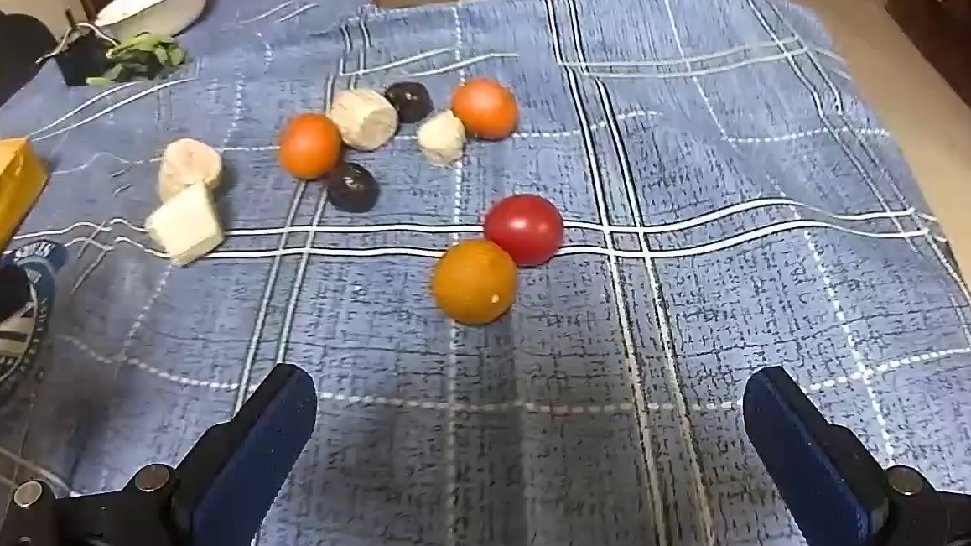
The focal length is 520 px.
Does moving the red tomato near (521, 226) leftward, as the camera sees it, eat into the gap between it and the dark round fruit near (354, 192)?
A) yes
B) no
A
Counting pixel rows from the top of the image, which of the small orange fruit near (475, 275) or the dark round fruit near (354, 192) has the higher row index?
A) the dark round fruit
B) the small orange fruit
B
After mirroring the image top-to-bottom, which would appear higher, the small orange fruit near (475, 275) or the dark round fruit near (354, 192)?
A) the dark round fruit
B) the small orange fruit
B
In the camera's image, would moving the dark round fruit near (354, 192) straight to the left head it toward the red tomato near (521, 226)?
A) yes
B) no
B
